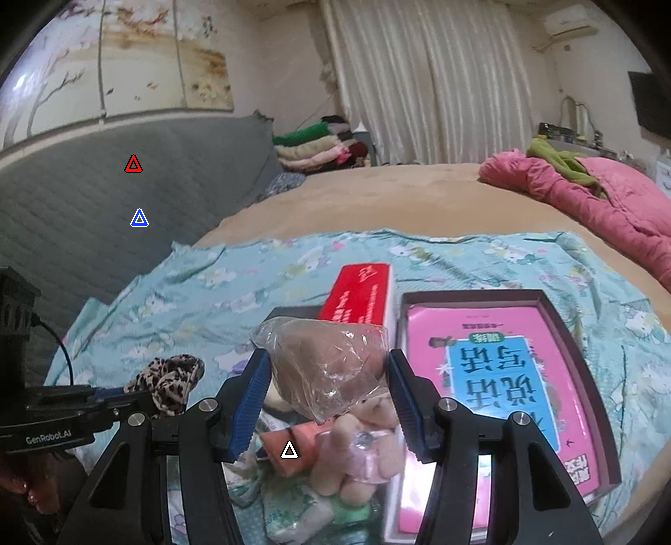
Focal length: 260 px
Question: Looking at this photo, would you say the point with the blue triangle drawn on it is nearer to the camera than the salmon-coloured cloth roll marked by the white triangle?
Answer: nope

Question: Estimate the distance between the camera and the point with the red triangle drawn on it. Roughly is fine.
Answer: 25 inches

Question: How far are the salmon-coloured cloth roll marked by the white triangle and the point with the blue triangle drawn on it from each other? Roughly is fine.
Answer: 34 inches

